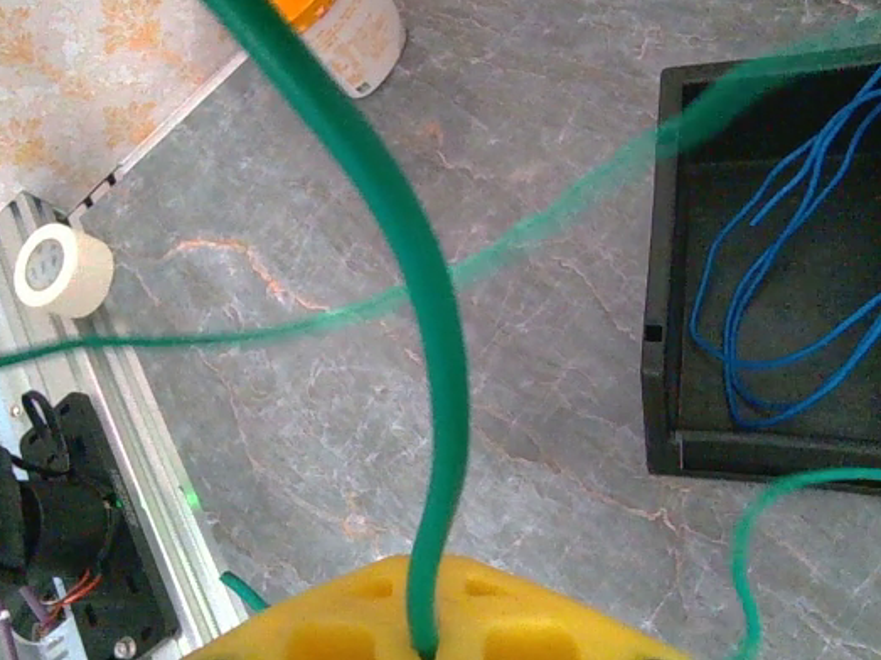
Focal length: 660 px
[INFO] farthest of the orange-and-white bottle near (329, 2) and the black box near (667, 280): orange-and-white bottle
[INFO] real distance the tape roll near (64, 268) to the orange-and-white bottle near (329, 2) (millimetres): 281
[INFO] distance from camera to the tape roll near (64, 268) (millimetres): 487
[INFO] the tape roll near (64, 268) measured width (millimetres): 76
